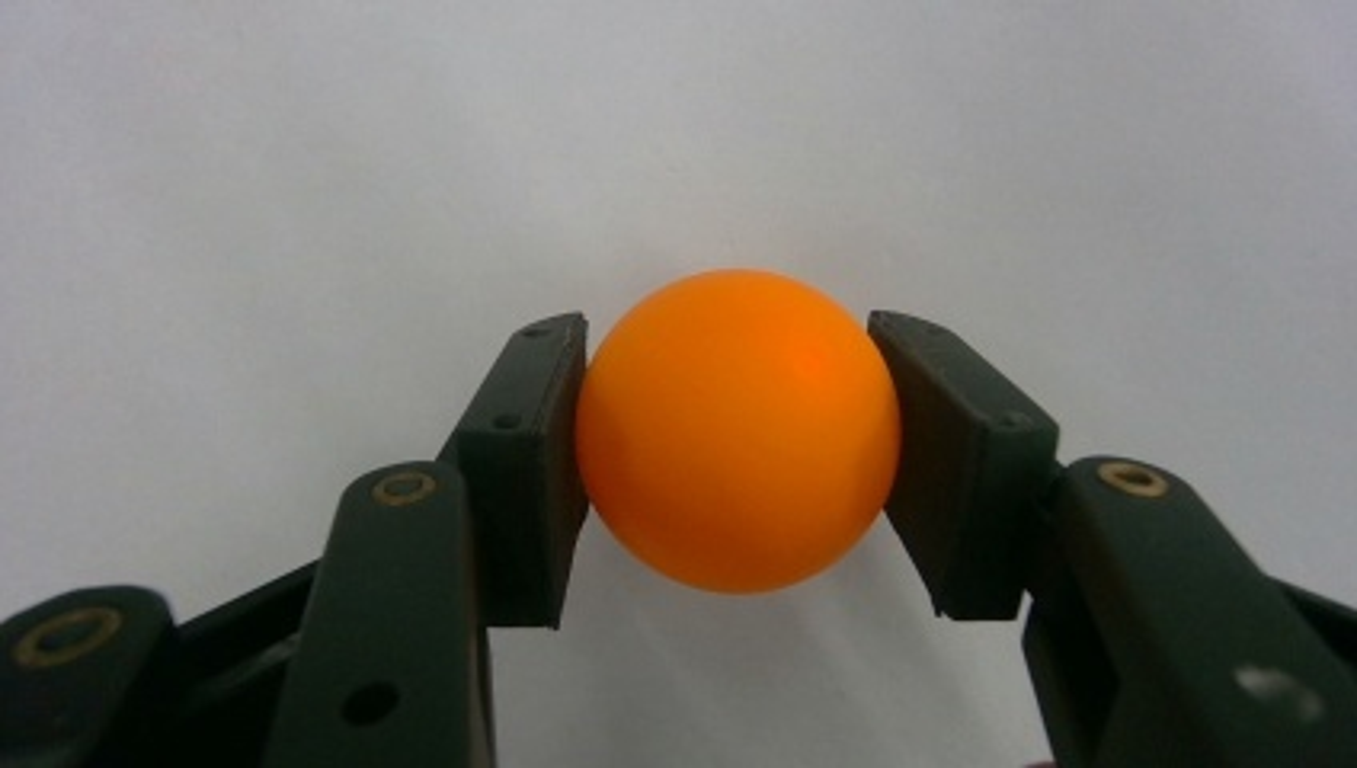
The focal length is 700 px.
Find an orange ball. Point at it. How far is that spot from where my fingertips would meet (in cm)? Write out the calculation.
Where the fingertips would meet: at (732, 424), depth ~ 11.2 cm
Orange ball: at (737, 417), depth ~ 8.3 cm
Ahead = object depth - fingertip depth = 8.3 - 11.2 = -2.9 cm
Right of the fingertips ~ -0.2 cm
Down from the fingertips ~ -0.2 cm
Straight-line distance = sqrt(ahead**2 + right**2 + down**2) = sqrt((-2.9)**2 + (-0.2)**2 + (-0.2)**2) = 2.9 cm
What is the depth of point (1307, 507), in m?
0.131
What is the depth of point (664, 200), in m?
0.133
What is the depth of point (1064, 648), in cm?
7.0
